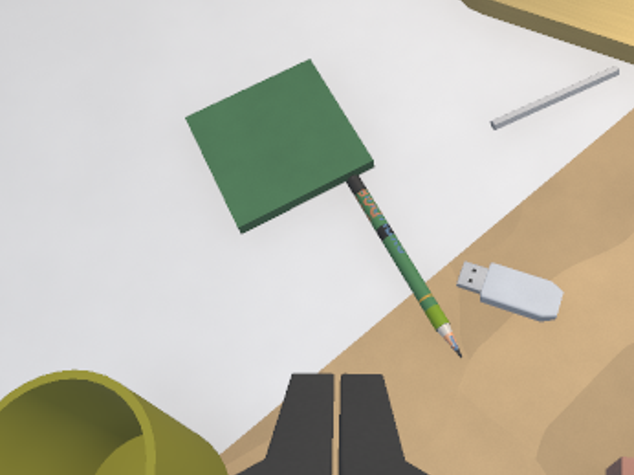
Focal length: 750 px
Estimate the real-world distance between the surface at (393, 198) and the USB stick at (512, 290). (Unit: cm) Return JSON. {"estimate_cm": 7.8}
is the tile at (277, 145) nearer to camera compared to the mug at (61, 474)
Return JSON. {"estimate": false}
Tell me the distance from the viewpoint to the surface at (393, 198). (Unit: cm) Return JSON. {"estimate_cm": 38.3}
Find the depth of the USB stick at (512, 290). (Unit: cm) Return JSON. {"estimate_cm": 34.3}
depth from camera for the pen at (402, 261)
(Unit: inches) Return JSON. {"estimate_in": 14.1}
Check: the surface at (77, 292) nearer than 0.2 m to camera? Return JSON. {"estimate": false}
